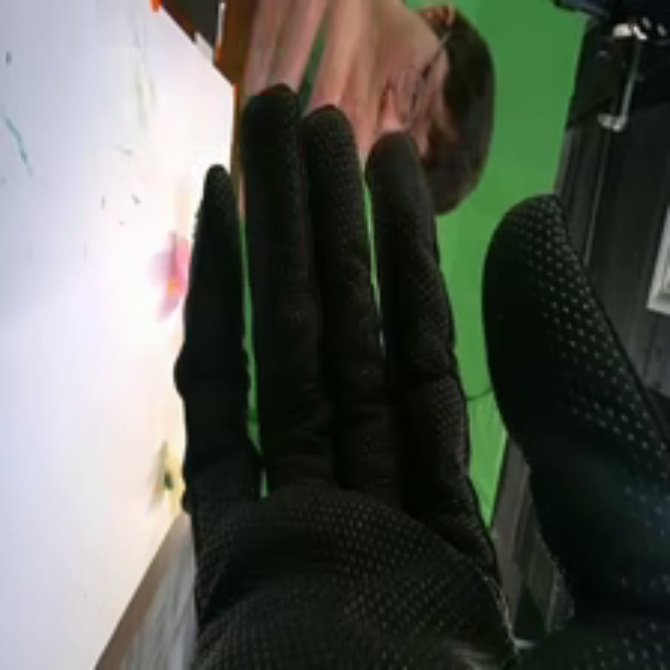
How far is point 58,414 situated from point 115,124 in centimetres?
10.9

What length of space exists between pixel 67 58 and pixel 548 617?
2.67 meters

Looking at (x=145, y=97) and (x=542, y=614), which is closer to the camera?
(x=145, y=97)

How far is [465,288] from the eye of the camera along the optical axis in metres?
1.38

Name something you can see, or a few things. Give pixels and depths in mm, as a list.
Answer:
- pink flower (174, 270): 321 mm

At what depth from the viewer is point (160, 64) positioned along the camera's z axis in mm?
261

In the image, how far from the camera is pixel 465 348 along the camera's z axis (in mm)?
1402

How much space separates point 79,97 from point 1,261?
66mm

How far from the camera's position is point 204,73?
336mm

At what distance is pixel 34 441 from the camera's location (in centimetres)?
18.6

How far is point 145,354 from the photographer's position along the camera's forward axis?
11.29 inches

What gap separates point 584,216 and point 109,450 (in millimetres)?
2672

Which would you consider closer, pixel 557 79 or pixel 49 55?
pixel 49 55

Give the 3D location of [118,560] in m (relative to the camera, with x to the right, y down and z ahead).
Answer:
(-0.182, 0.106, 0.278)

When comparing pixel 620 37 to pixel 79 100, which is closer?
pixel 79 100

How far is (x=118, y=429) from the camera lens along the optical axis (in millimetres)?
260

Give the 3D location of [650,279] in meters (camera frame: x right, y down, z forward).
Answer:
(1.654, -0.158, 1.775)

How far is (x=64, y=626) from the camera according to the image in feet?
0.73
